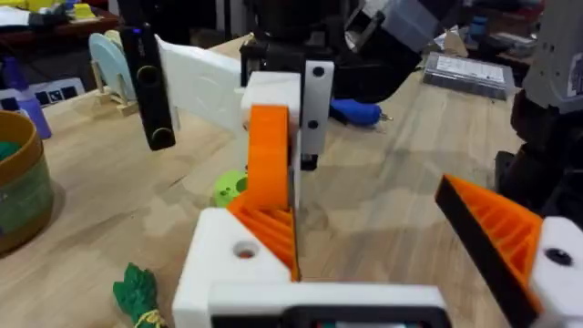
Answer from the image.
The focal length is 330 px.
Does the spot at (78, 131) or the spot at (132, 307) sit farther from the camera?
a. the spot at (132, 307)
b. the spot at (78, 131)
b
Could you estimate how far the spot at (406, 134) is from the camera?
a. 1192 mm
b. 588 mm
b
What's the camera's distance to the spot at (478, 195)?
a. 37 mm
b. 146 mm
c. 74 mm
b
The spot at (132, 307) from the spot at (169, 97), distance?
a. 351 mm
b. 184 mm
b
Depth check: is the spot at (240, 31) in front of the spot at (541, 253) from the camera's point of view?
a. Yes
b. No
b
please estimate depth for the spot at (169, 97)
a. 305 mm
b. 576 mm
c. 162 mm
a
